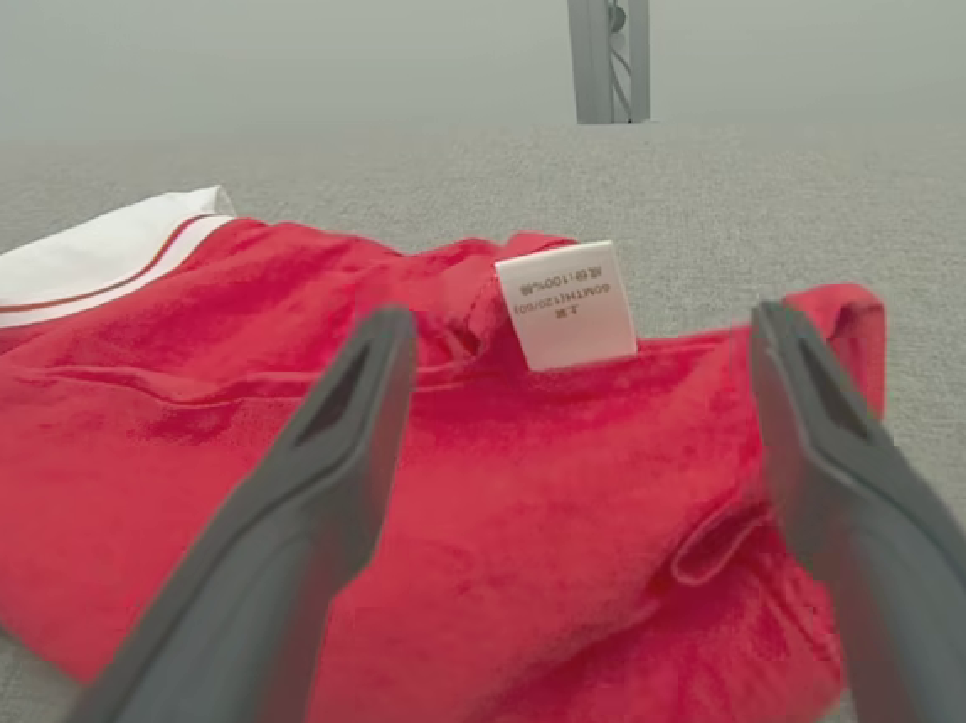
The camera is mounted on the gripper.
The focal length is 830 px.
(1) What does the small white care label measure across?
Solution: 25 millimetres
